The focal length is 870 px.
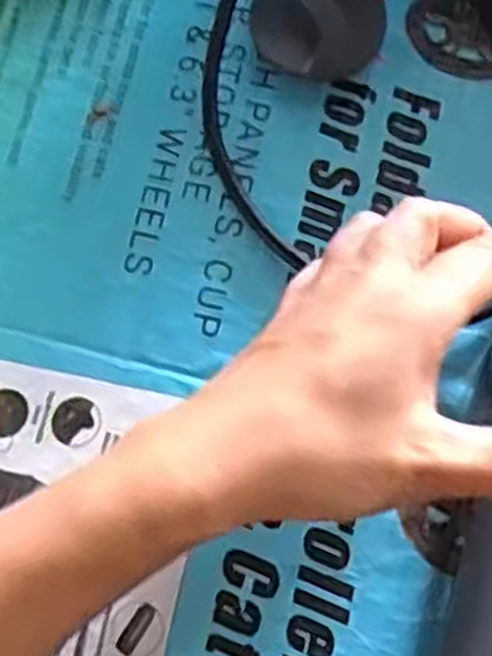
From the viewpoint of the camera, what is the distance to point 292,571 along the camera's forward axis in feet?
1.064

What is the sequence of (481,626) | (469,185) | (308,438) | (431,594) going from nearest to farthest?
(308,438) → (481,626) → (431,594) → (469,185)

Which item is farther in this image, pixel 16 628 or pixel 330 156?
pixel 330 156

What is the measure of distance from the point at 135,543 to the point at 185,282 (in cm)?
13.3

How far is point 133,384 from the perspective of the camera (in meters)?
0.349

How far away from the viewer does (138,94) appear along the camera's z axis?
1.250 ft

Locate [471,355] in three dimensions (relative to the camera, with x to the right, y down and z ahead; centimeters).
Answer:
(8.9, 1.1, 34.6)

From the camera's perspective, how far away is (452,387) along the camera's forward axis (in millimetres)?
346

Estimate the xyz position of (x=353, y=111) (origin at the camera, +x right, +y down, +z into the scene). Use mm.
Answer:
(46, -93, 376)

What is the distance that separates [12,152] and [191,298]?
10.2 cm

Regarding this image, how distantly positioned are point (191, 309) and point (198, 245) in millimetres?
27

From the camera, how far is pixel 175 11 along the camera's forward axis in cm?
39.3

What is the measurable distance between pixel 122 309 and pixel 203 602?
11.9cm

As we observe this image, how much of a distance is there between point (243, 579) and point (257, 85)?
0.680ft

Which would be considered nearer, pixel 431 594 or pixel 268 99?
pixel 431 594

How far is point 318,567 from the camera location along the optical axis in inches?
12.82

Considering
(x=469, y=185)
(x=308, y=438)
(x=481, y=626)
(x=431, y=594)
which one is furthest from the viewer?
(x=469, y=185)

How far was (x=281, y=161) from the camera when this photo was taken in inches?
14.54

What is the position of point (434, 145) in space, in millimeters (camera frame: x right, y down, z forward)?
(80, -78, 370)

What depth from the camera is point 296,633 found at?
318mm

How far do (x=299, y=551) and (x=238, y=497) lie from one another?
86mm

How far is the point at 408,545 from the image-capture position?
328mm
